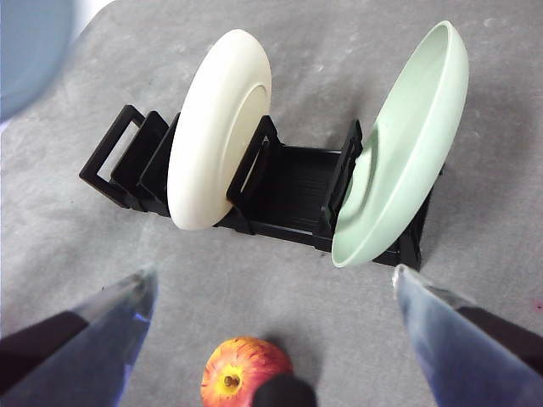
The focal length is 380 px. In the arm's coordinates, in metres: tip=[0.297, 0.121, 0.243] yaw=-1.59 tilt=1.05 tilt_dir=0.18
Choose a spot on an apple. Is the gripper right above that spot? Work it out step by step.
Apple: pixel (244, 372)
Going straight down, the gripper lands at: (368, 398)
Offset right in the picture ≈ -0.084 m
Offset up in the picture ≈ 0.011 m
Picture right, in the arm's axes = (cos(yaw), sin(yaw)) = (cos(-1.59), sin(-1.59)) = (-0.019, -1.000)
Picture up, in the arm's axes = (-sin(yaw), cos(yaw)) = (1.000, -0.019)
Move = offset right × picture right + offset up × picture up = -0.084 × (-0.019, -1.000) + 0.011 × (1.000, -0.019) = (0.013, 0.084) m
New position = tip + move = (0.297, 0.121) + (0.013, 0.084) = (0.310, 0.205) m
Length of the move = √(0.013² + 0.084²) = 0.085 m
Lined up (within 0.02 m)? 0.085 ≥ 0.02, so no
